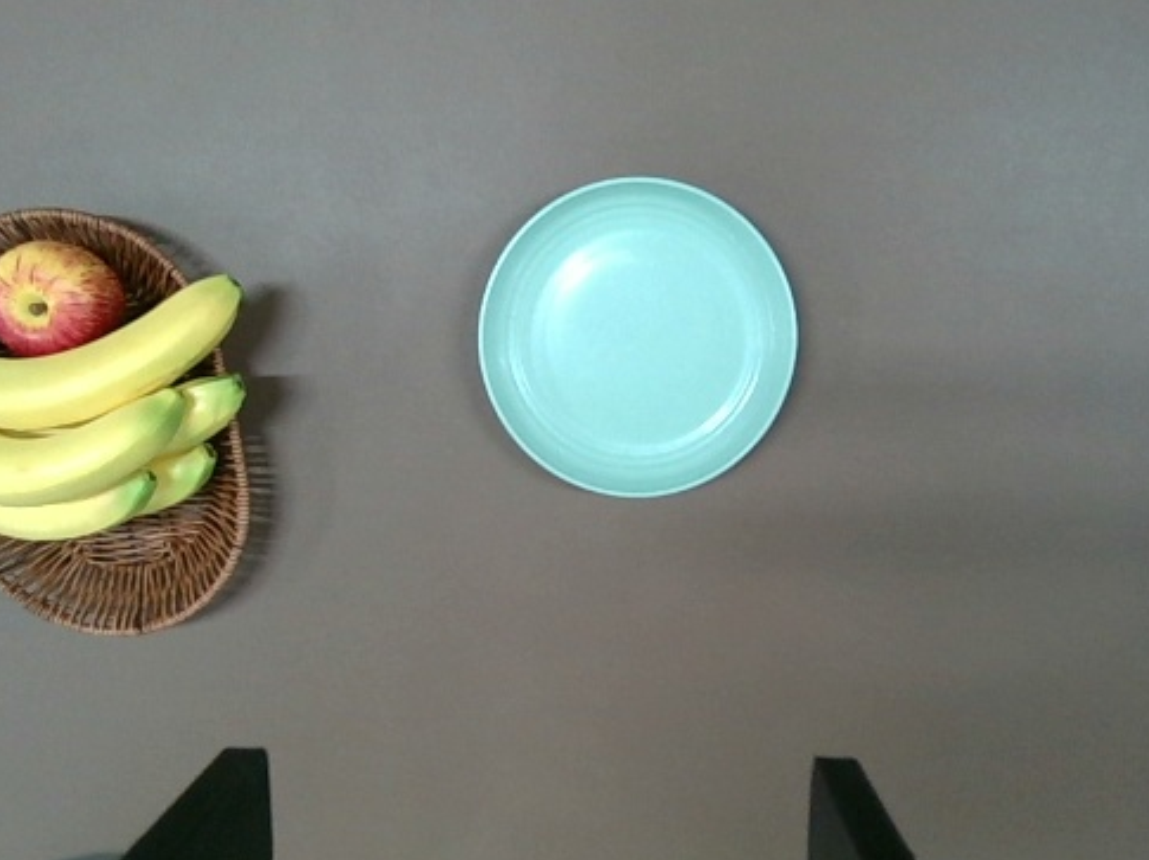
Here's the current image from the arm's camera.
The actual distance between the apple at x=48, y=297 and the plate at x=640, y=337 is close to 14.0 inches.
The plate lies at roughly 23.4 inches from the camera.
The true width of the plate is 7.9 inches.
